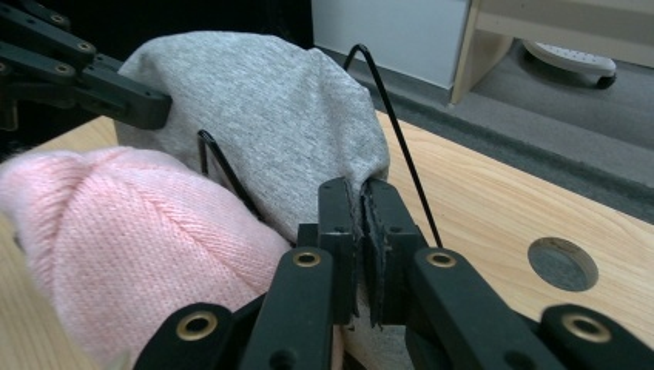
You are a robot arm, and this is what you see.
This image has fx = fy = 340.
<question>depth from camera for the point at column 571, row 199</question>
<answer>It's roughly 31.1 cm from the lens.</answer>
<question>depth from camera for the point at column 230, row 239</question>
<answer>It's roughly 9.7 cm from the lens.</answer>
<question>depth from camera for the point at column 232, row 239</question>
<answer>It's roughly 9.7 cm from the lens.</answer>
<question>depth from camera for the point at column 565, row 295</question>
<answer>It's roughly 25.0 cm from the lens.</answer>
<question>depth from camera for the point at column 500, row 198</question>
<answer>It's roughly 31.8 cm from the lens.</answer>
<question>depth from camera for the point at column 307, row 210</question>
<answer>It's roughly 10.5 cm from the lens.</answer>
